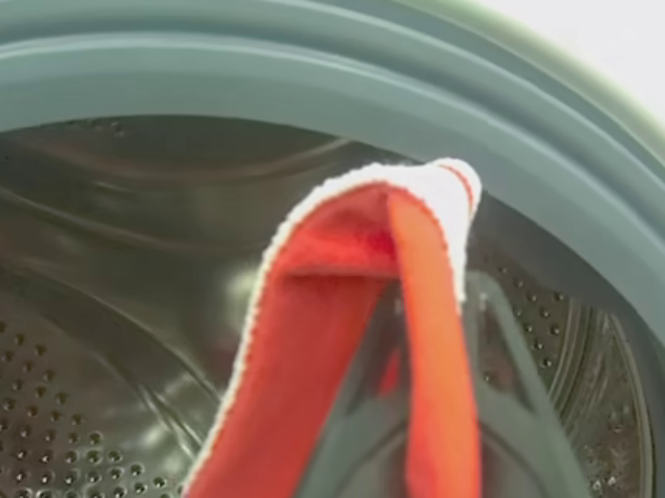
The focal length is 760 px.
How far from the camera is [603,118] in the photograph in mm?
170

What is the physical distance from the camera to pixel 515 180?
0.555 feet

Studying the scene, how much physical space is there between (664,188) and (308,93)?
0.279 feet

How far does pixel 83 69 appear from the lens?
0.16m

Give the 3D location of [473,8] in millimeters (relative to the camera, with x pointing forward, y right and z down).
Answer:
(162, 31, -53)

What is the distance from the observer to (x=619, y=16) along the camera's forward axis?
162 mm

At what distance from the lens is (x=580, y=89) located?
0.17 metres

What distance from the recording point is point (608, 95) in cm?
16.8

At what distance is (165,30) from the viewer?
0.16 m

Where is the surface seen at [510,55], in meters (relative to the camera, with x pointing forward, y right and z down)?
(0.166, 0.040, -0.043)

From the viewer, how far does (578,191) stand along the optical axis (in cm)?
17.0

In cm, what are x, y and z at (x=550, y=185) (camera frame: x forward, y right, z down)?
(16.9, 4.9, -1.4)

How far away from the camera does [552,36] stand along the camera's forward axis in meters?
0.16
